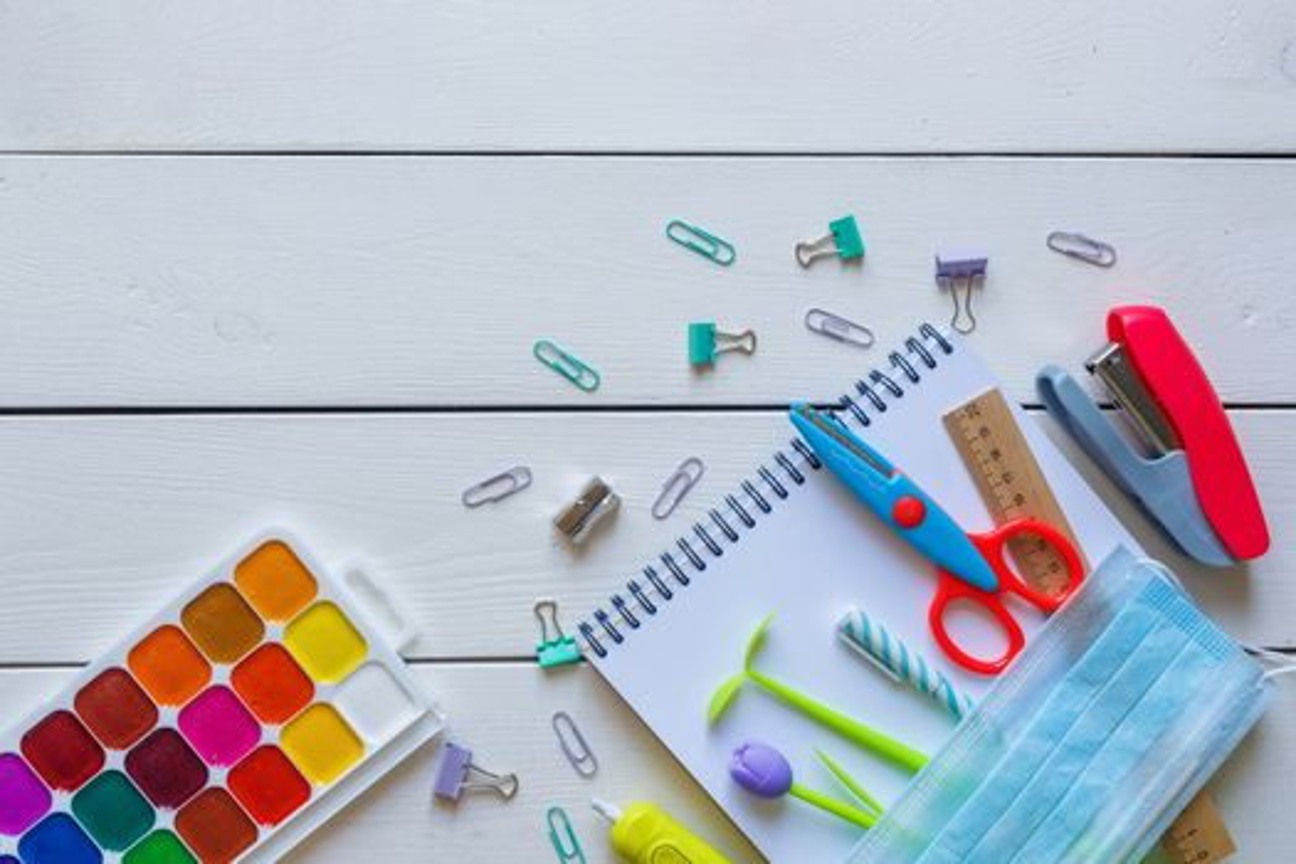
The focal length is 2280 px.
(1) How much jaw opening does the wooden ruler at <1010, 482> require, in m? Roughly is fine. Digits only.
Solution: 0.03
(2) Width of the scissors greater than 0.029m? Write 1 for yes and 0 for no.
Solution: 1
(3) Can u tell how long the scissors is
Answer in m. Roughly is fine. Digits only.
Solution: 0.13
(4) Looking at this photo, what's the depth of the scissors, in m? Roughly is fine. Digits only.
Solution: 0.92
